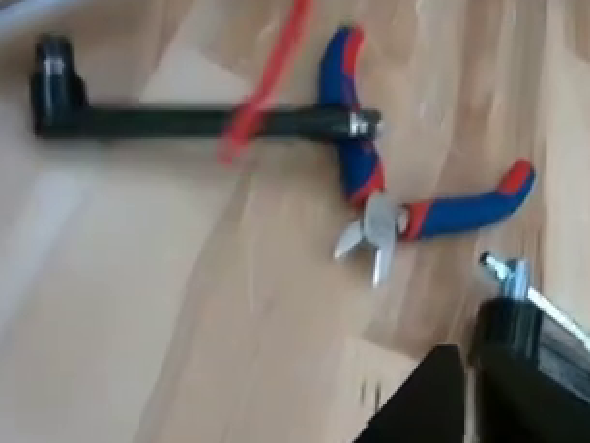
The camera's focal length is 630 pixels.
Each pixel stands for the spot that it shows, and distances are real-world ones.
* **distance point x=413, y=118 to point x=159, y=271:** 12.8cm
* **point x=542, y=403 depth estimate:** 7.3cm
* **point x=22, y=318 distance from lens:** 16.8cm
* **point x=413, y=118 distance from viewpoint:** 26.0cm
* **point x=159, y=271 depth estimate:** 18.8cm
